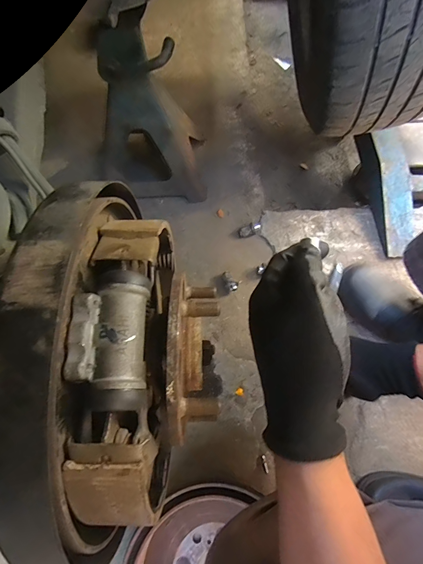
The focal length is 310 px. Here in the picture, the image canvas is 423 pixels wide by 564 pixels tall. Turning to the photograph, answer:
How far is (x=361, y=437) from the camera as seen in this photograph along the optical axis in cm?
55.4

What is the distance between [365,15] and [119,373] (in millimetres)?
440

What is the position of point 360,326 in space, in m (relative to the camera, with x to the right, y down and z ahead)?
(0.301, 0.090, 0.626)

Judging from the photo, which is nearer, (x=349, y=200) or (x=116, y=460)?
(x=116, y=460)

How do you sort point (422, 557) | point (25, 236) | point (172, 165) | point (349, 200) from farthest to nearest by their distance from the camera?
point (349, 200), point (172, 165), point (422, 557), point (25, 236)

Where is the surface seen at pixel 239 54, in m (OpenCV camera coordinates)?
(0.092, -0.739, 1.004)

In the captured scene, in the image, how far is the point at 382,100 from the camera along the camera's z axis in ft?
1.47

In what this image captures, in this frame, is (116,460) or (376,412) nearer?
(116,460)

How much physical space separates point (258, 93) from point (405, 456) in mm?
1037

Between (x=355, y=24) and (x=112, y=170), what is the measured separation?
49.3 cm

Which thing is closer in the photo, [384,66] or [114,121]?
[384,66]

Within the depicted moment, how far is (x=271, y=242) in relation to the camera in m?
0.70

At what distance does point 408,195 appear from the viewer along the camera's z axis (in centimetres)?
68.6

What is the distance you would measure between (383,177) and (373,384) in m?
0.51

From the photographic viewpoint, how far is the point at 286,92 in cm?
100.2

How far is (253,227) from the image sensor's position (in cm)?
69.8

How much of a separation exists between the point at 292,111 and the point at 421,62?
630 millimetres

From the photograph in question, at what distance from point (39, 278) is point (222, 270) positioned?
55.5 cm

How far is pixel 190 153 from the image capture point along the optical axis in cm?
72.2

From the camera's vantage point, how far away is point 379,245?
27.14 inches

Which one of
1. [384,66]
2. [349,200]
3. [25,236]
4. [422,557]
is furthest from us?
[349,200]

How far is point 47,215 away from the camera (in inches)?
6.23

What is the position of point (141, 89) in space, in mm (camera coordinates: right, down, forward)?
(-128, -353, 569)
